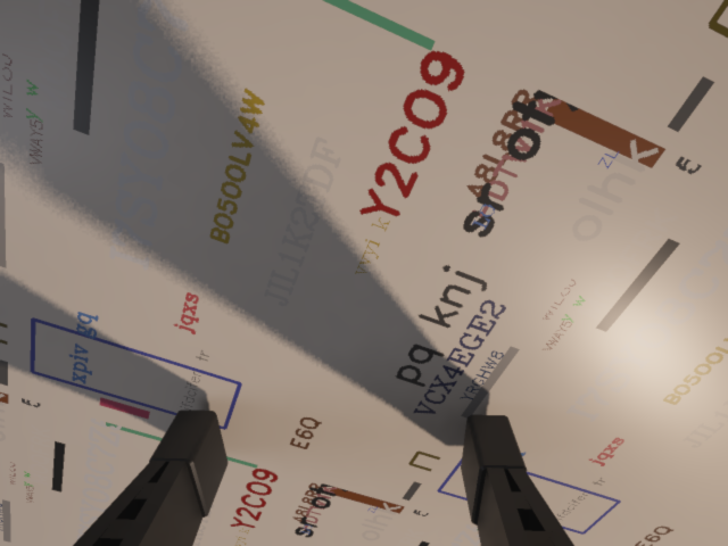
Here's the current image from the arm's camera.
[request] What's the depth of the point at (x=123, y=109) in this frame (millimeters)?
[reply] roughly 73 millimeters
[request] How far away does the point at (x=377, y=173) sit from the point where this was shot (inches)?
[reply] roughly 3.0 inches
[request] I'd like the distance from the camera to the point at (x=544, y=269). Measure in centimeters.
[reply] roughly 8.5 centimeters
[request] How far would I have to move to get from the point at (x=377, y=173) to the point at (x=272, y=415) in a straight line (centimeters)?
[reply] roughly 6.8 centimeters
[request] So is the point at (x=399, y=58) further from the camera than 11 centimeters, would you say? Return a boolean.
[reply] false
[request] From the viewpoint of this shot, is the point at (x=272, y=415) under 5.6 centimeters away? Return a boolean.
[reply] false
